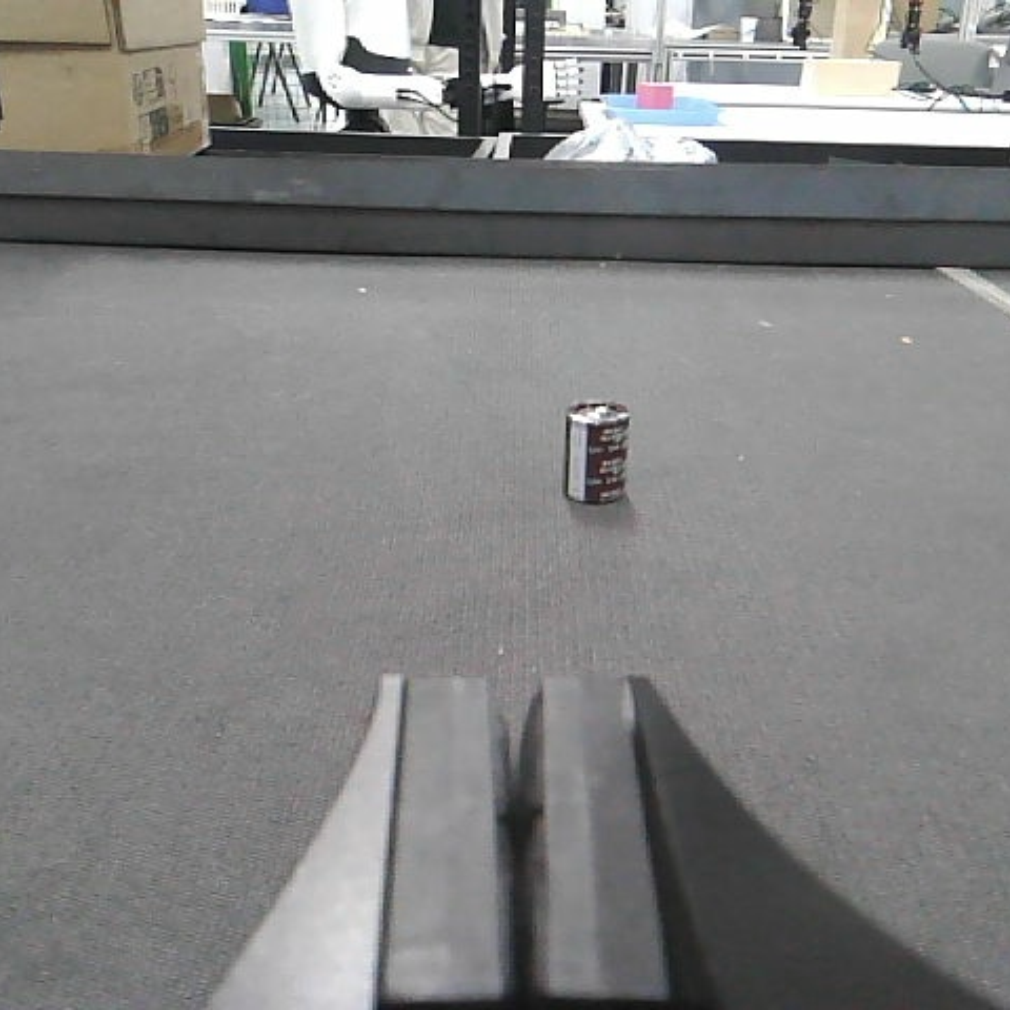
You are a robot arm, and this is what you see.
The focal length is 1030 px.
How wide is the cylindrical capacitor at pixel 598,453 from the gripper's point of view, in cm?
3.0 cm
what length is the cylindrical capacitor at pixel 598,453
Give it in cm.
4.8 cm
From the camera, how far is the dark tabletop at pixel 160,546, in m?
0.449 m
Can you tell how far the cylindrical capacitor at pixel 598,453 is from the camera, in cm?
47.8 cm
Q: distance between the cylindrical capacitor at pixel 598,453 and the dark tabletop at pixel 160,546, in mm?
198 mm
